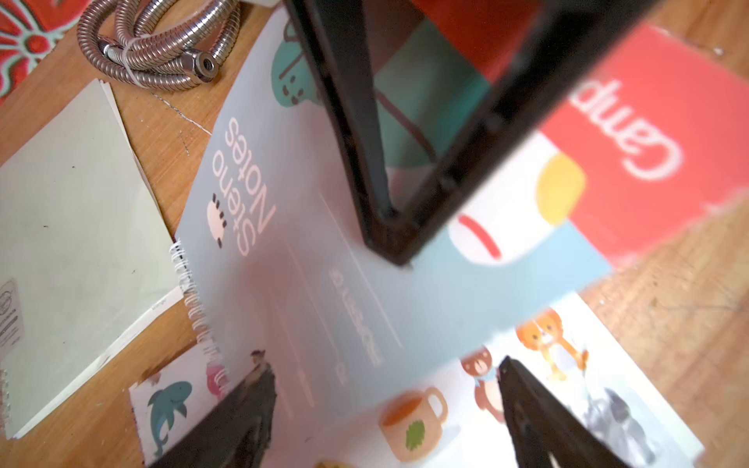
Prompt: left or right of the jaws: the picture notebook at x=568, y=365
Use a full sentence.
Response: Relative to my fingers, the picture notebook at x=568, y=365 is on my right.

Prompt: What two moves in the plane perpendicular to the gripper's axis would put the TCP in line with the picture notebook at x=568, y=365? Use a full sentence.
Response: To line the gripper up with the picture notebook at x=568, y=365 in its own frame, it should move 0.10 m to the right and 0.04 m down.

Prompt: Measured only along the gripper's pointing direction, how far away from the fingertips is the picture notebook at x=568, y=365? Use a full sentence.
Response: Measured along the approach axis, the fingertips are short of the picture notebook at x=568, y=365 by 0.03 m.

